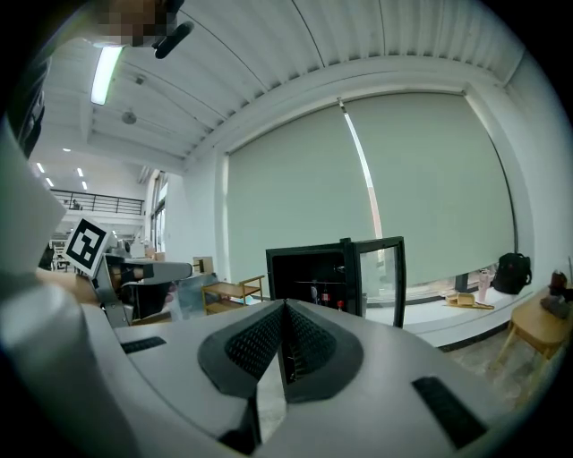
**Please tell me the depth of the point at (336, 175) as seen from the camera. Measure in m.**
1.18

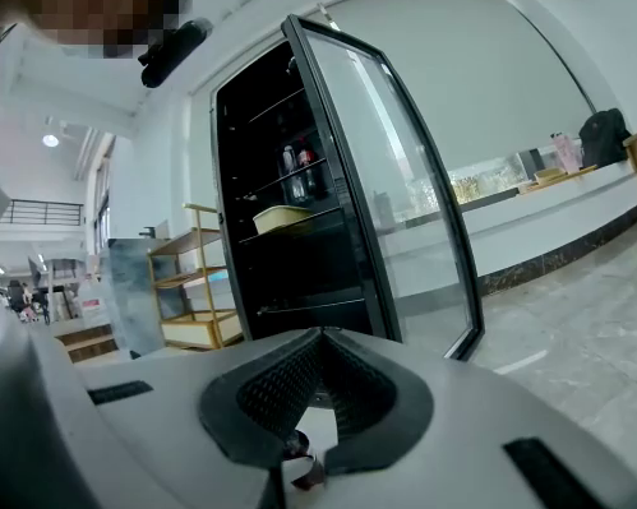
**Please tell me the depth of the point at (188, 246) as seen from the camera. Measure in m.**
1.24

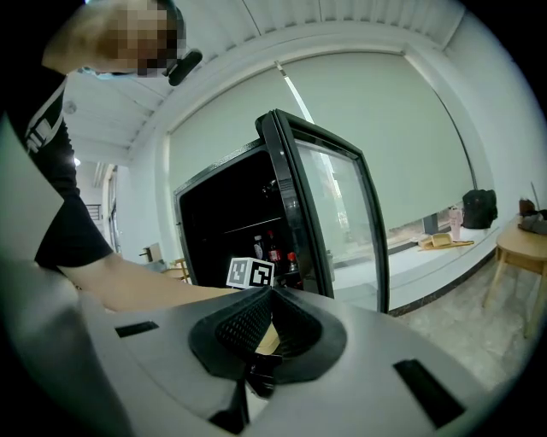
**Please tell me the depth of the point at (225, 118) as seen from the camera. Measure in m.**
1.12

